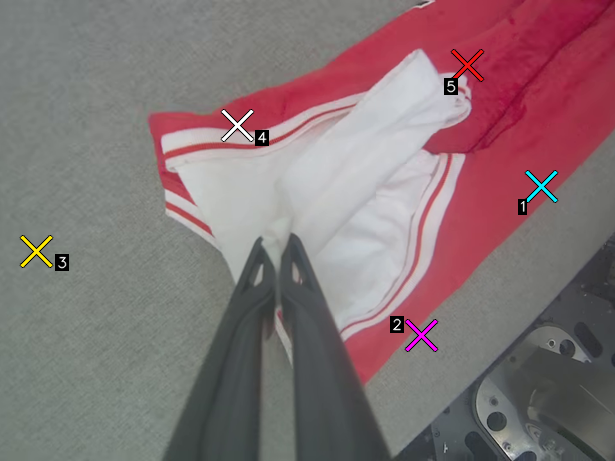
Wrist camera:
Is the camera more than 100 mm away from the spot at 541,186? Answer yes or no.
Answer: yes
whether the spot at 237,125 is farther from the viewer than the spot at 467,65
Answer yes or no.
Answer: no
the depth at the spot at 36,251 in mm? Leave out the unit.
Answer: 194
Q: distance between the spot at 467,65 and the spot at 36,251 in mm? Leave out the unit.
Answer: 323
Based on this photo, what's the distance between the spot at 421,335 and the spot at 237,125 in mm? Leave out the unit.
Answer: 191
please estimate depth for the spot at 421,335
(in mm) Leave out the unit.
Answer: 228
